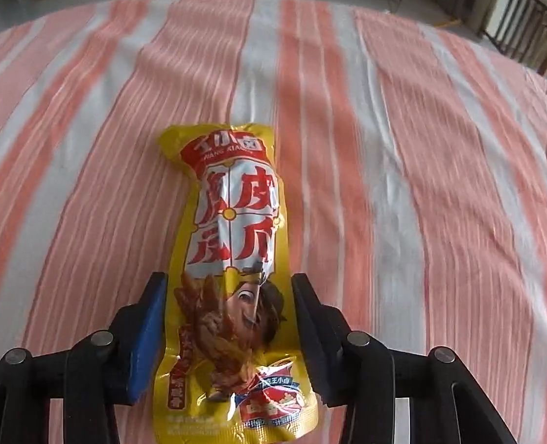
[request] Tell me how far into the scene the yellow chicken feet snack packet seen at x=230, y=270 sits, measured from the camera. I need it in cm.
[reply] 10.1 centimeters
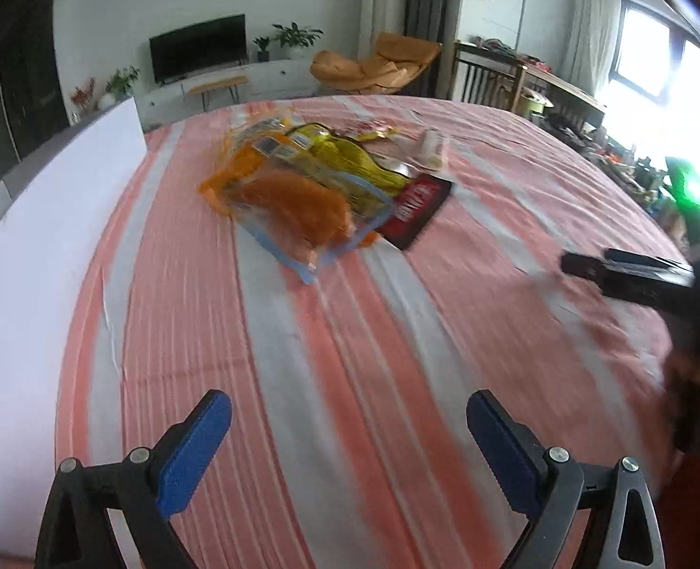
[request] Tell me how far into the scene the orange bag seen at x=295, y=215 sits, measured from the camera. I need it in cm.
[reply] 19.3 centimeters
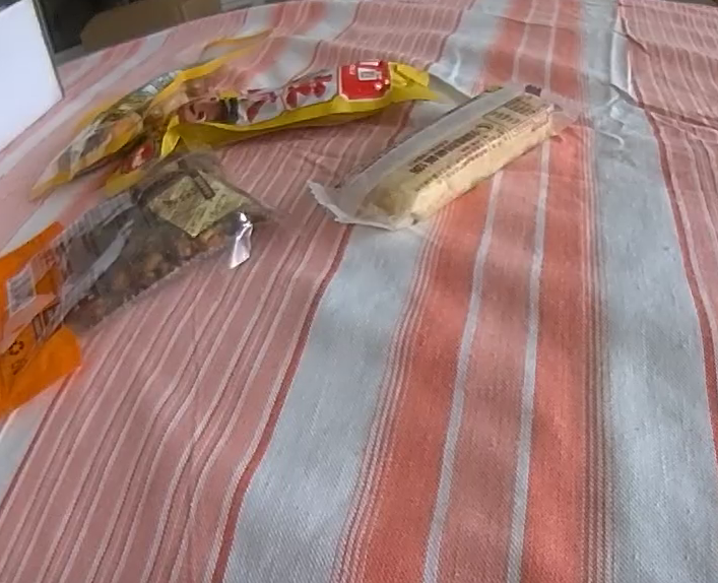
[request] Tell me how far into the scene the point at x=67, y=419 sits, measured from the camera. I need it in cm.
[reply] 16.8 centimeters
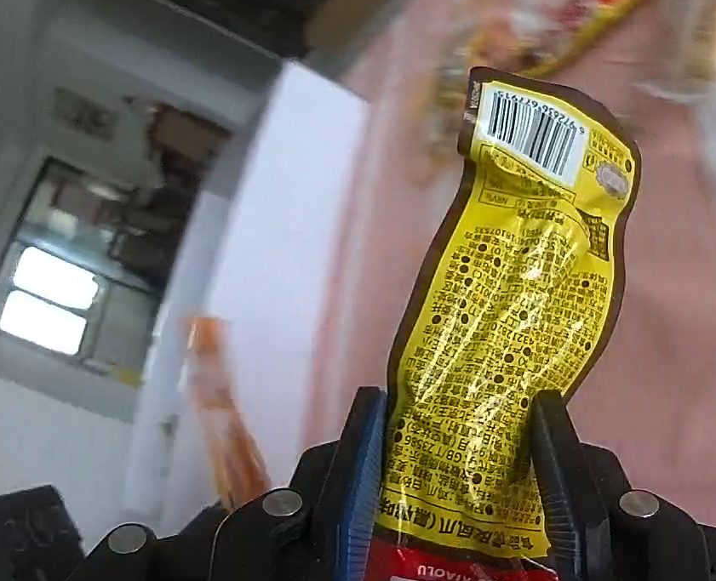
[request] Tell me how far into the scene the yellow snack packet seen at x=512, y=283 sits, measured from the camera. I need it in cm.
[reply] 11.6 centimeters
